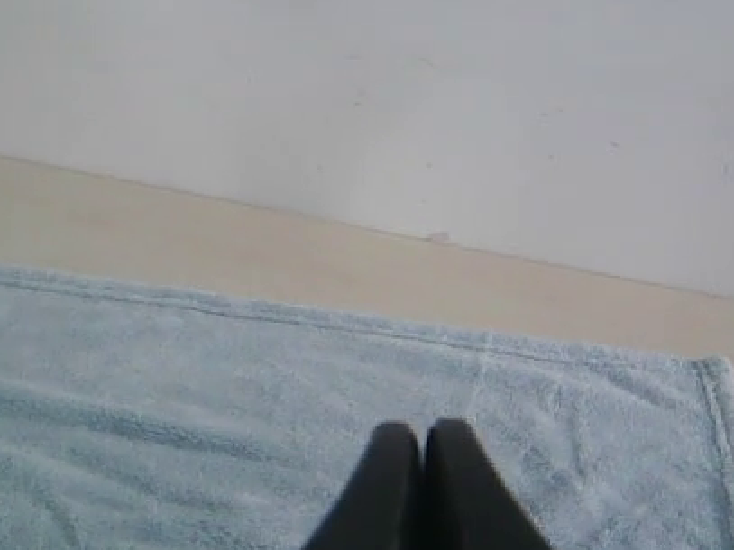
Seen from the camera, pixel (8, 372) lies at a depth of 53.4 cm.
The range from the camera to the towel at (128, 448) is 47.5 cm.
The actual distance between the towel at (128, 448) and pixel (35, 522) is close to 6.1 cm.
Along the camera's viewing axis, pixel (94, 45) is 76.6 cm out.
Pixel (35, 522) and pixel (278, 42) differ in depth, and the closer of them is pixel (35, 522).
